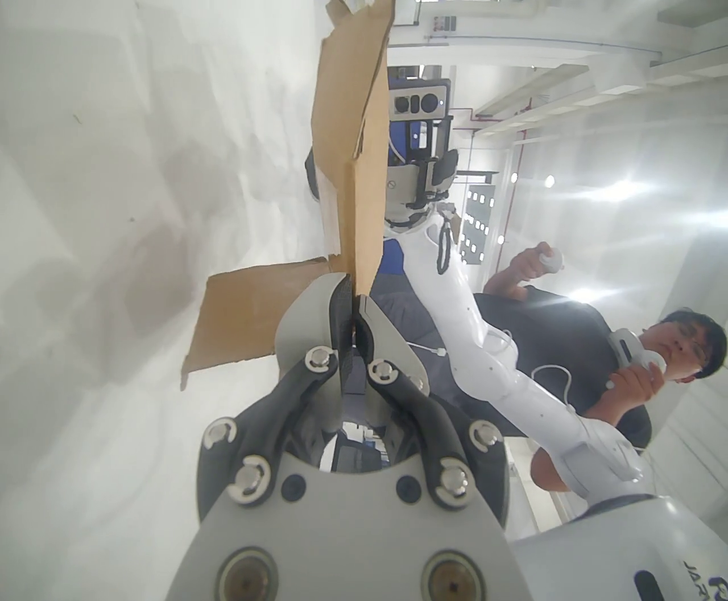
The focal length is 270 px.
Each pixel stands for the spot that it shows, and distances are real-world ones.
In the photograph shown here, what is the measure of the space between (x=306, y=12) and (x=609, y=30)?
625.9 cm

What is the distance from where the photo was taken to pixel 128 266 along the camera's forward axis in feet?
0.445

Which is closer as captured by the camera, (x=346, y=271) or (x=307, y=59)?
(x=346, y=271)

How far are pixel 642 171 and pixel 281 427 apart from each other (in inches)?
246.31

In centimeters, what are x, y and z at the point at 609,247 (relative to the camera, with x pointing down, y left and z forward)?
(-90.1, -440.7, 445.6)

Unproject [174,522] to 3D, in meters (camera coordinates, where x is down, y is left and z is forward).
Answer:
(0.146, 0.118, 0.168)

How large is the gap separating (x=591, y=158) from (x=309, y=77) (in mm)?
6531

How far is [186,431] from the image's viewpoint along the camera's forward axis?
182mm

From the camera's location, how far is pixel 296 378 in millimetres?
84

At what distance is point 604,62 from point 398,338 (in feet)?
21.582

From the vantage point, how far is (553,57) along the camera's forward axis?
402.3 centimetres

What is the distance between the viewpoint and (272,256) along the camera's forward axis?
31.6 centimetres

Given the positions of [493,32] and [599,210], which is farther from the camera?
[599,210]

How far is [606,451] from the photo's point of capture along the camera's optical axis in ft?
1.473

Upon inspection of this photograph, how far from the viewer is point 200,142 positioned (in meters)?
0.184

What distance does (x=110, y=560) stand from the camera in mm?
120

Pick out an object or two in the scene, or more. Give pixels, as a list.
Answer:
- upright cardboard panel [348, 143]

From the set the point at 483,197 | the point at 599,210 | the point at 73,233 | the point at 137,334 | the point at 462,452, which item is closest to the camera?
the point at 462,452
